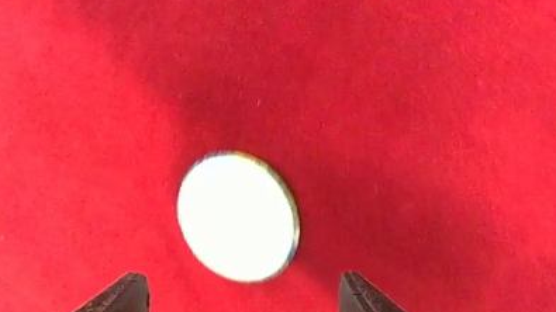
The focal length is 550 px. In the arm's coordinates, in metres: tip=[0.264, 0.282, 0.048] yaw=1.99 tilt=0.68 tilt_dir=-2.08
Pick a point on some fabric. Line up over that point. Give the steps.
Fabric: pixel (465, 55)
Where the gripper would land: (283, 247)
Gap right in the picture ≈ 0.048 m
Gap up in the picture ≈ 0.059 m
Picture right, in the arm's axes = (cos(yaw), sin(yaw)) = (cos(1.99), sin(1.99)) = (-0.407, 0.913)
Picture up, in the arm's axes = (-sin(yaw), cos(yaw)) = (-0.913, -0.407)
Move = gap right · picture right + gap up · picture up = 0.048 · (-0.407, 0.913) + 0.059 · (-0.913, -0.407) = (-0.073, 0.020) m
New position = tip + move = (0.264, 0.282) + (-0.073, 0.020) = (0.191, 0.302) m
Distance to move = √((-0.073)² + 0.020²) = 0.076 m
Lined up to begin with (within 0.02 m)? 0.076 ≥ 0.02, so no
